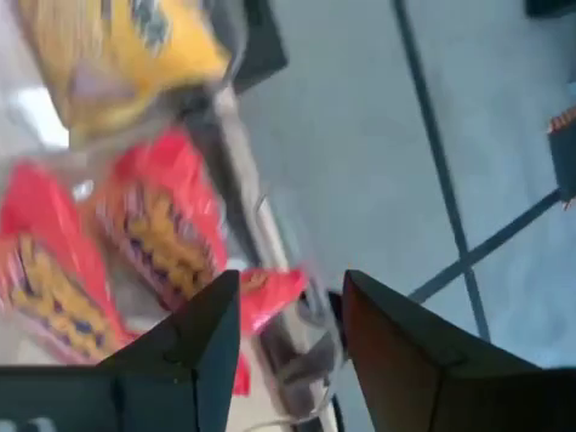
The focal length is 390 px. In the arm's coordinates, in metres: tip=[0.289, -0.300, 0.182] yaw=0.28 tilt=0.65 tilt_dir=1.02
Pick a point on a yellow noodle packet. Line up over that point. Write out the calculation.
Yellow noodle packet: pixel (123, 49)
Going straight down, the gripper lands at: (183, 268)
Offset right in the picture ≈ -0.031 m
Offset up in the picture ≈ 0.103 m
Picture right, in the arm's axes = (cos(yaw), sin(yaw)) = (cos(0.28), sin(0.28)) = (0.961, 0.276)
Picture up, in the arm's axes = (-sin(yaw), cos(yaw)) = (-0.276, 0.961)
Move = offset right * picture right + offset up * picture up = -0.031 * (0.961, 0.276) + 0.103 * (-0.276, 0.961) = (-0.058, 0.090) m
Target = tip + move = (0.289, -0.300) + (-0.058, 0.090) = (0.231, -0.210) m
Distance to move = sqrt((-0.058)^2 + 0.090^2) = 0.107 m
Lined up before moving (within 0.02 m)? 0.107 >= 0.02, so no
